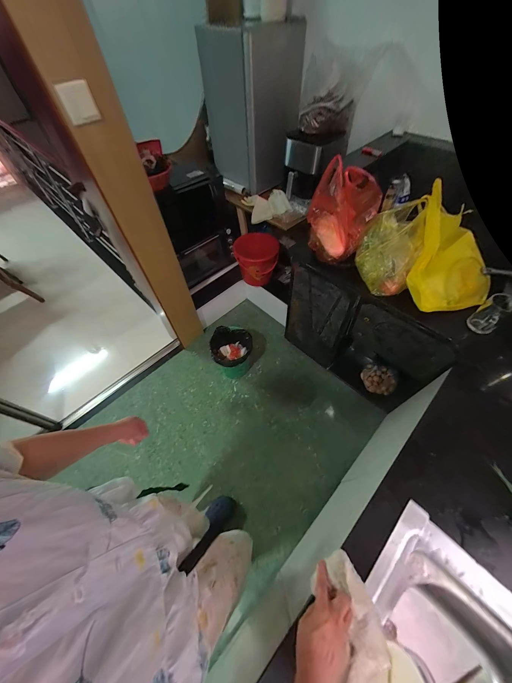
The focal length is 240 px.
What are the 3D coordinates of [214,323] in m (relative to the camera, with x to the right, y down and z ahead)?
(-0.322, -0.143, 1.878)

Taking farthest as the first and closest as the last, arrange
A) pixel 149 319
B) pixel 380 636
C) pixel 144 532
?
1. pixel 149 319
2. pixel 380 636
3. pixel 144 532

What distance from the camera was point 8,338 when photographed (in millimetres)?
1768

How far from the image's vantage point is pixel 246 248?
165.3cm

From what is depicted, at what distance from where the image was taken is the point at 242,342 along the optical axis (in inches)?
60.44

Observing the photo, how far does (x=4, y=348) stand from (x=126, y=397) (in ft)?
3.663

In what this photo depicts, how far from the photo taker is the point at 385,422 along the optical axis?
4.154ft

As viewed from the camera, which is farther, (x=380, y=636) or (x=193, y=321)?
(x=193, y=321)

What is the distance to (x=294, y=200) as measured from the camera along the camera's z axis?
1.380 metres

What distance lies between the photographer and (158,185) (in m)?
1.255

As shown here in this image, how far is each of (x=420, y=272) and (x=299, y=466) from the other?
1.065 metres

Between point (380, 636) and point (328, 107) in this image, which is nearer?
point (380, 636)

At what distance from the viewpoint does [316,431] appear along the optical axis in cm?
139.0

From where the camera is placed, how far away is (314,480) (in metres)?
1.232

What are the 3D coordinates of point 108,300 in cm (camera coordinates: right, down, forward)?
(-123.2, -34.1, 202.5)

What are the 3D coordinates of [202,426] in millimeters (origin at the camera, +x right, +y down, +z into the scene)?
(-315, 497, 1421)

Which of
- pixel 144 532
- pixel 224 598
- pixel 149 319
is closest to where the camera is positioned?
pixel 144 532

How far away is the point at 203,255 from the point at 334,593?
1.620m

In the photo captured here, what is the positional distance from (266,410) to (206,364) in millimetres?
508

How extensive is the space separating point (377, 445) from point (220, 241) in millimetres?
1491

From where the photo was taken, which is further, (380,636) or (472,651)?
(472,651)

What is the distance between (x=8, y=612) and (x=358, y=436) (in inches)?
54.43

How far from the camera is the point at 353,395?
4.615ft
